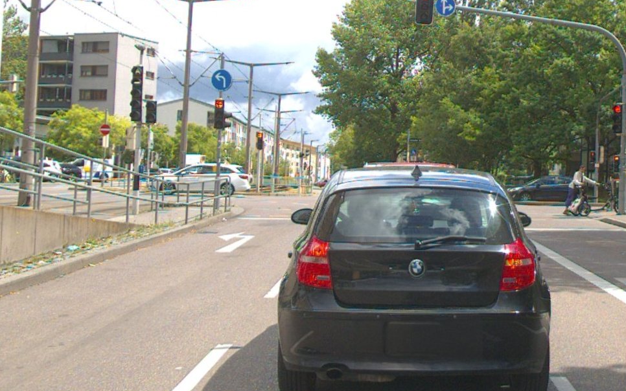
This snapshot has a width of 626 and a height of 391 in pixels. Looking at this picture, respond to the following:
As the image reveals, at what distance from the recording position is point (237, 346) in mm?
8547

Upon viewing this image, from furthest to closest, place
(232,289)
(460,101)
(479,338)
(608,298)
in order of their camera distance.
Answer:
1. (460,101)
2. (232,289)
3. (608,298)
4. (479,338)

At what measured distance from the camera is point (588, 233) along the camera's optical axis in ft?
73.5

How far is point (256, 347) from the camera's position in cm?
863

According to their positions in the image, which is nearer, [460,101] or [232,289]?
[232,289]

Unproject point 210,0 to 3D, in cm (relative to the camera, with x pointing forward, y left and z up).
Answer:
(5476, 524, 963)

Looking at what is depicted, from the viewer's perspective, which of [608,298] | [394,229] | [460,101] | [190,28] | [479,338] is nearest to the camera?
[479,338]

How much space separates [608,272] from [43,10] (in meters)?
21.1

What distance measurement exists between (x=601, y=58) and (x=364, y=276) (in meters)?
51.7

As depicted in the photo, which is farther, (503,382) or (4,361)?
(4,361)

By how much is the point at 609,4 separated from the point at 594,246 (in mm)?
44468

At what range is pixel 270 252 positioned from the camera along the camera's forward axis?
56.6 ft

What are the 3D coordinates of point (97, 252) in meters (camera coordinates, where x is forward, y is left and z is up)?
(15.44, 3.05, -0.76)

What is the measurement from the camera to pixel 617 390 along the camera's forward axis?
685 centimetres

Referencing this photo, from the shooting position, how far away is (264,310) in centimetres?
1046

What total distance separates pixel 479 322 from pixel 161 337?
3848mm

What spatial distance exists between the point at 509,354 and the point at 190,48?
164ft

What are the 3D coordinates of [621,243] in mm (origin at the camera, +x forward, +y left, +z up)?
(19666, -5905, -899)

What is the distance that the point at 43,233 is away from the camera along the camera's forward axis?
14.5 m

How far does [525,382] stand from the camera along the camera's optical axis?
6441mm

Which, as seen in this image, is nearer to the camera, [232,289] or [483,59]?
[232,289]

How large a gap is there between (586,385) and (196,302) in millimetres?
5071

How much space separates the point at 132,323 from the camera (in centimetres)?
962
